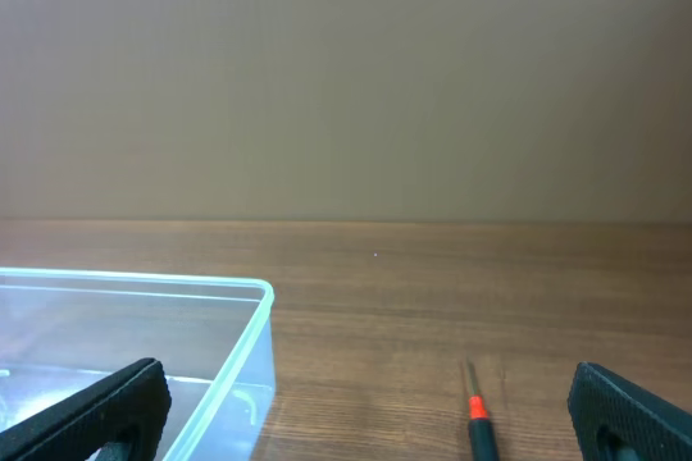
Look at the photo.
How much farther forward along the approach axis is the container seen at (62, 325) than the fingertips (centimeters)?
22.2
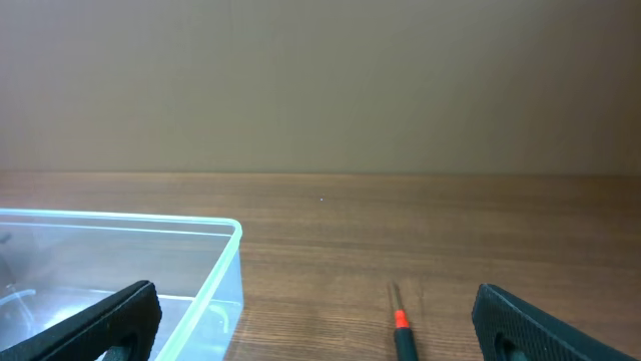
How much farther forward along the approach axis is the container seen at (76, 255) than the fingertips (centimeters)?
22.2
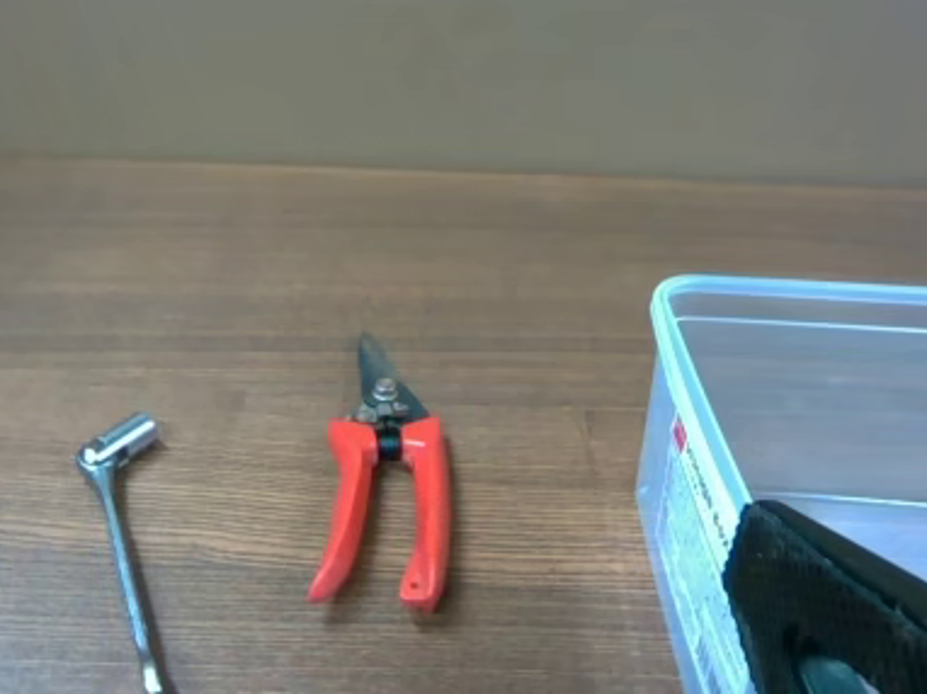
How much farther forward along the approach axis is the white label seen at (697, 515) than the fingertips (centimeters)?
10.1
